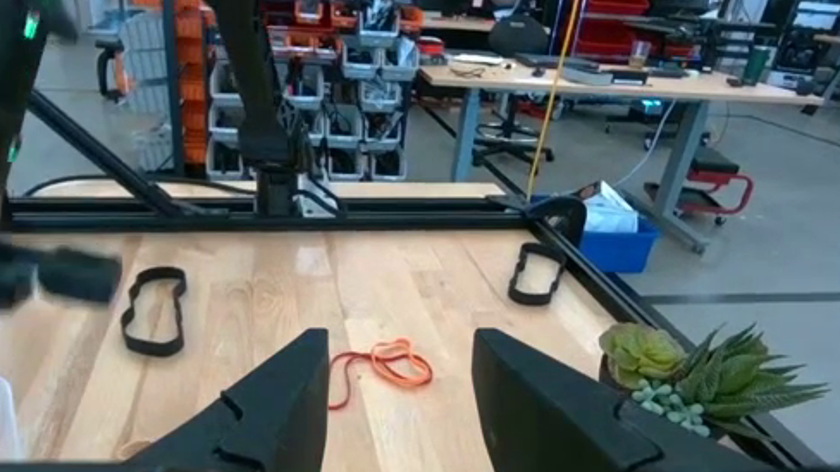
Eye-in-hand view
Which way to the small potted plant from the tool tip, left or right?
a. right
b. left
a
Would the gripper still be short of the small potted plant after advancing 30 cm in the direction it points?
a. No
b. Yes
a
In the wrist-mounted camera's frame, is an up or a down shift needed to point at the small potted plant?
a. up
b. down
b
